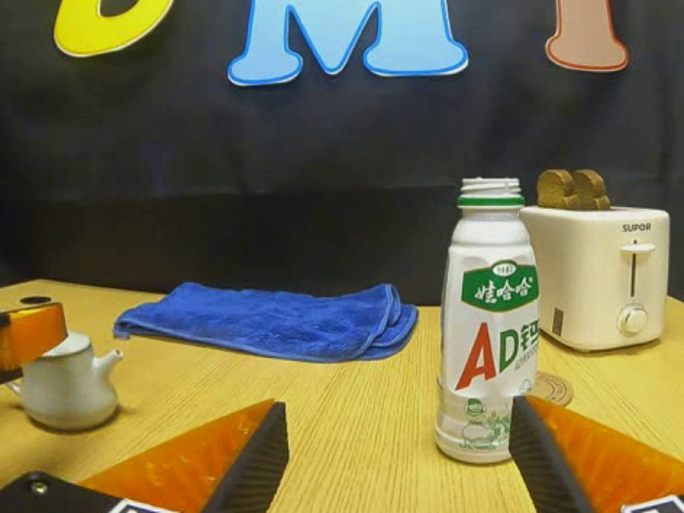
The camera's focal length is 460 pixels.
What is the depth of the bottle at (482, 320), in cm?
26.8
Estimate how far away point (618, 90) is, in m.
0.656
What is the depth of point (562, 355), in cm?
44.1
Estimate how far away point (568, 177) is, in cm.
51.3
